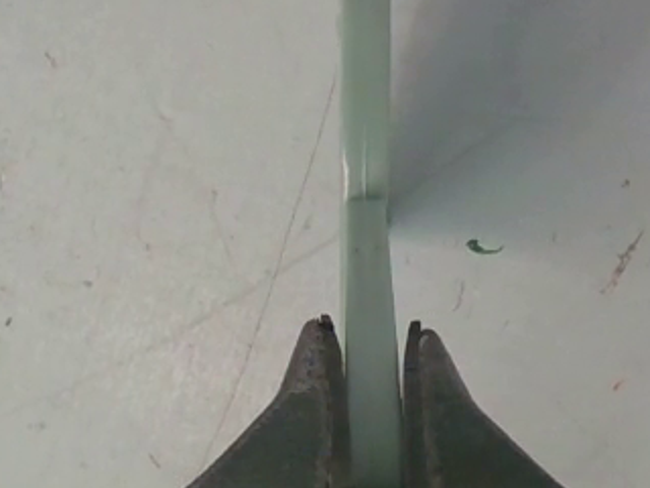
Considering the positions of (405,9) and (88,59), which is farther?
(88,59)

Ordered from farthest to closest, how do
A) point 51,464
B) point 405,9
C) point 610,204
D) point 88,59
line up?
point 51,464, point 88,59, point 405,9, point 610,204

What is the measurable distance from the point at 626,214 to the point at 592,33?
58 millimetres

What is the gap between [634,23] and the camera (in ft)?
0.86

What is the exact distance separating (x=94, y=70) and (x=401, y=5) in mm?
127

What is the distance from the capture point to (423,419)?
0.10 metres

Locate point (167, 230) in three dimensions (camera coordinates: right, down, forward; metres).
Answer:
(-0.059, -0.005, 0.341)

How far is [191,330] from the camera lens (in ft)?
1.12

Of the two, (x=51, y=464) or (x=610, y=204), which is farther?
(x=51, y=464)

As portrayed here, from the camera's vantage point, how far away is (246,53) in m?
0.32

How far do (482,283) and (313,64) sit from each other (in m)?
0.10

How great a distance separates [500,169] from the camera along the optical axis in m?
0.29

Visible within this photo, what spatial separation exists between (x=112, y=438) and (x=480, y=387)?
15.6cm

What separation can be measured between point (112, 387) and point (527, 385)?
0.17 m

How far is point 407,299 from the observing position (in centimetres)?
30.3

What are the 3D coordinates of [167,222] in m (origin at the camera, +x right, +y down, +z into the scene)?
(-0.059, -0.008, 0.340)

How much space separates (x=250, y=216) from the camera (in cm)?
32.5

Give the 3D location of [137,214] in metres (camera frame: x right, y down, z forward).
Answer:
(-0.072, -0.011, 0.346)

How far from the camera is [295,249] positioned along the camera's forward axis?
319mm

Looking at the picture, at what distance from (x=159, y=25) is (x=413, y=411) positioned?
26.2 cm

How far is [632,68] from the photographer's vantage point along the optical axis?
0.869 ft

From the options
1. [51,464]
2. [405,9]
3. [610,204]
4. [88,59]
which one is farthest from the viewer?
[51,464]

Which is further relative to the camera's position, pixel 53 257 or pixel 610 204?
pixel 53 257
